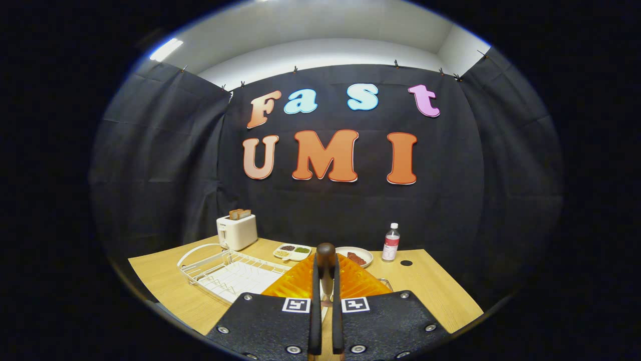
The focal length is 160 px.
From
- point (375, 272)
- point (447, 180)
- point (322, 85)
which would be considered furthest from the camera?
point (322, 85)

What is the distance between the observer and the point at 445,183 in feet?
2.228

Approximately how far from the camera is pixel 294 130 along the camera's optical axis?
2.877ft

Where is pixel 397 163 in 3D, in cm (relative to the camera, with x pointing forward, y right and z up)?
(74.0, 35.1, 13.2)

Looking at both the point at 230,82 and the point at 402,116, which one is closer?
the point at 402,116

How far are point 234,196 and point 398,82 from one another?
1367 millimetres

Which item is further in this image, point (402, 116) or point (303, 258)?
point (402, 116)

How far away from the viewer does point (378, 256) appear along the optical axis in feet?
2.050

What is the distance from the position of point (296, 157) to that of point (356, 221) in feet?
1.624

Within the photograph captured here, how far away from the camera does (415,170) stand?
720 mm

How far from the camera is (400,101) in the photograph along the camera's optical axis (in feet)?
2.476

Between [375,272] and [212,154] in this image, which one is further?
[212,154]

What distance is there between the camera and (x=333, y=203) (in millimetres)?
799

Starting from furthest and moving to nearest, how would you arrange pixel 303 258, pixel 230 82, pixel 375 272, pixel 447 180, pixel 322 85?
pixel 230 82 → pixel 322 85 → pixel 447 180 → pixel 303 258 → pixel 375 272

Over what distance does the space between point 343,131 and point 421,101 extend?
0.550m

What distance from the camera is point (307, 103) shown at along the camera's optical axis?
0.879 m

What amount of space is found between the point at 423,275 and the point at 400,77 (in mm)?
1249

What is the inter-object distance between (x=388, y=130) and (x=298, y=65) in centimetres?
100.8

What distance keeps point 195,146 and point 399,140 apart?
124.7 cm

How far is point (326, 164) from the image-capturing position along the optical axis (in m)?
0.814

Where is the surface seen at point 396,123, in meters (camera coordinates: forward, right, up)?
(0.753, 0.379, 0.385)

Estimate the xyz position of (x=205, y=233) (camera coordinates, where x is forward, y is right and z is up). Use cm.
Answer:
(84.6, -80.6, -36.3)

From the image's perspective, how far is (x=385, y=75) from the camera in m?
0.784
